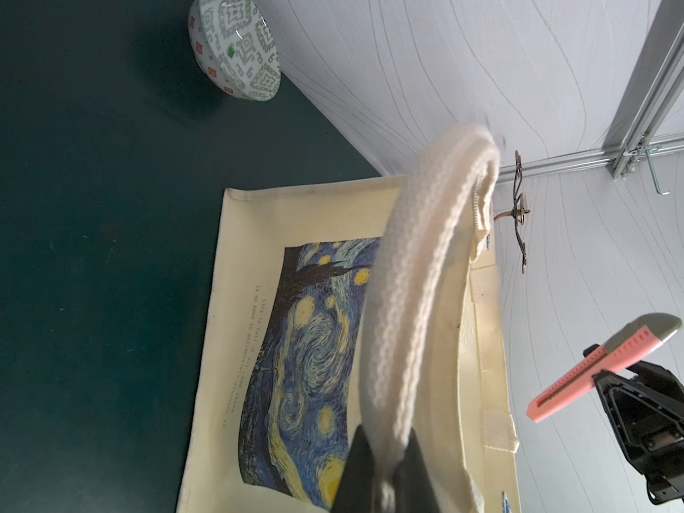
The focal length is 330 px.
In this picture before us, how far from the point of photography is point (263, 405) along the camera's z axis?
29.4 centimetres

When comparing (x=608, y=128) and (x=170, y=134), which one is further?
(x=608, y=128)

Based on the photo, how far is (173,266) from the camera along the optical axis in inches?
13.93

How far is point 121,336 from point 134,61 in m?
0.240

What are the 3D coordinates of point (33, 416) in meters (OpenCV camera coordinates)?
(-0.211, 0.104, 0.255)

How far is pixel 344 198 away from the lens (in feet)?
0.958

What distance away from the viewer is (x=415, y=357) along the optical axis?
76 mm

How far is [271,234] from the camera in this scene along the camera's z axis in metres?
0.335

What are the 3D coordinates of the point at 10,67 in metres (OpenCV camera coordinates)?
(-0.232, -0.125, 0.268)

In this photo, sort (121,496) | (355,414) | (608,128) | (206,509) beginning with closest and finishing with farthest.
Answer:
(355,414)
(121,496)
(206,509)
(608,128)

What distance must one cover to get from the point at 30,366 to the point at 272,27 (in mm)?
469

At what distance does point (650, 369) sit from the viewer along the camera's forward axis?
0.901 feet

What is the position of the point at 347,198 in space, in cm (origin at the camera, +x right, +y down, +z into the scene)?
(0.7, -4.7, 29.0)

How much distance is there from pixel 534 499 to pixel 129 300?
905 millimetres

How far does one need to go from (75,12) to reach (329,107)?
42.3cm

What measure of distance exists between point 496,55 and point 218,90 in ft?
1.398

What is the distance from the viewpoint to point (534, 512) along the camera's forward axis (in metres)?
0.715

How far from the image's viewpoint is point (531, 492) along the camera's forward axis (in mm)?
724

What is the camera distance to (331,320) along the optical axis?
26.8cm

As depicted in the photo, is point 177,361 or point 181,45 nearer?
point 177,361

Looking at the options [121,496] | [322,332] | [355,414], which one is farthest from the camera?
[121,496]

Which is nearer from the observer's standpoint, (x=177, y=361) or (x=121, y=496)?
(x=121, y=496)

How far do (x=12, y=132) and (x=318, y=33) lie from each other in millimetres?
388
